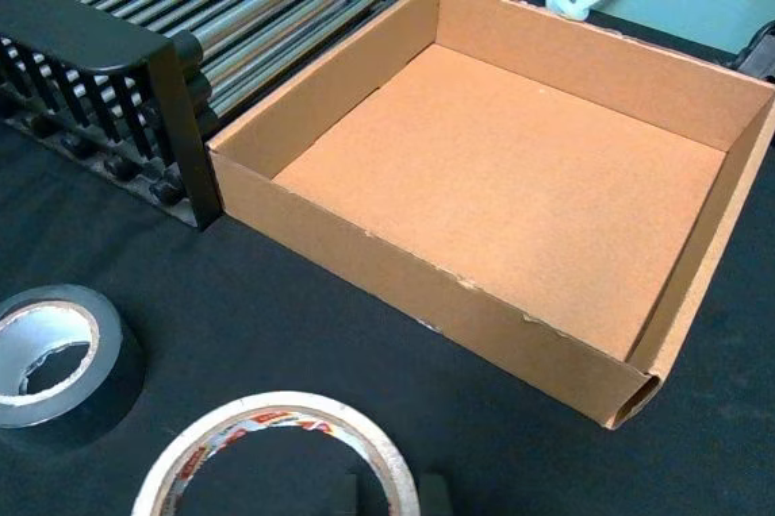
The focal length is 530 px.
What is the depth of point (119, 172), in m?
0.260
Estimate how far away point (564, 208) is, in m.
0.262
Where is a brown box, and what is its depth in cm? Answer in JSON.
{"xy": [530, 176], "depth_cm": 27.5}
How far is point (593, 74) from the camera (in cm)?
30.2
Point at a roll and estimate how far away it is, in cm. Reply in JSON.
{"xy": [46, 370], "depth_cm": 21.0}
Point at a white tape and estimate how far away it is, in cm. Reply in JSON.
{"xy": [248, 415], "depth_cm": 19.5}
